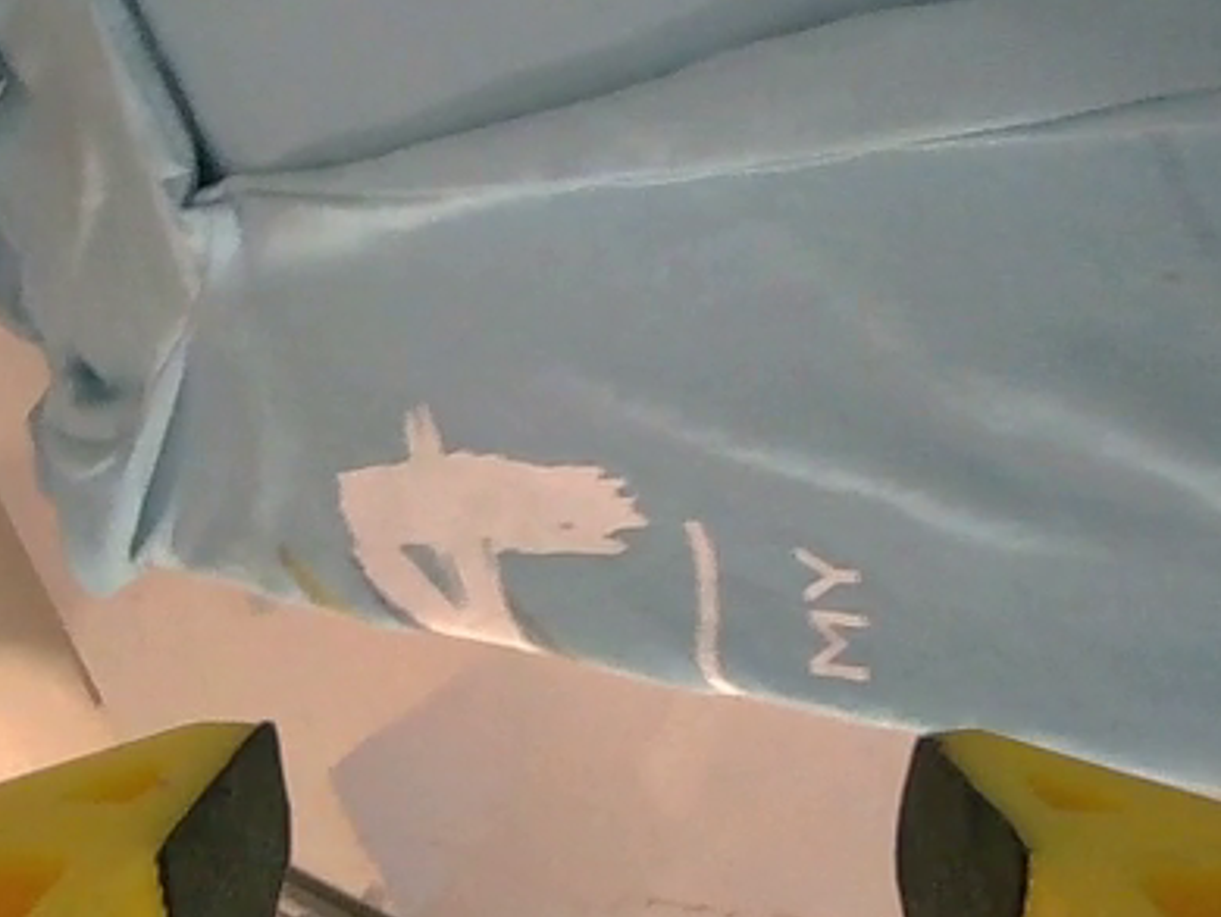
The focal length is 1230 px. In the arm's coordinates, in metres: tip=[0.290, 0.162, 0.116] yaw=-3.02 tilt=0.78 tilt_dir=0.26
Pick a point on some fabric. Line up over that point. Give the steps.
Fabric: at (837, 151)
Going straight down, the gripper lands at: (1165, 299)
Error right in the picture ≈ -0.051 m
Error up in the picture ≈ 0.005 m
Picture right, in the arm's axes = (cos(yaw), sin(yaw)) = (cos(-3.02), sin(-3.02)) = (-0.993, -0.121)
Picture up, in the arm's axes = (-sin(yaw), cos(yaw)) = (0.121, -0.993)
Move = error right × picture right + error up × picture up = -0.051 × (-0.993, -0.121) + 0.005 × (0.121, -0.993) = (0.051, 0.001) m
New position = tip + move = (0.290, 0.162) + (0.051, 0.001) = (0.341, 0.163) m
Distance to move = √(0.051² + 0.001²) = 0.051 m
Lined up before moving (within 0.02 m)? 0.051 ≥ 0.02, so no
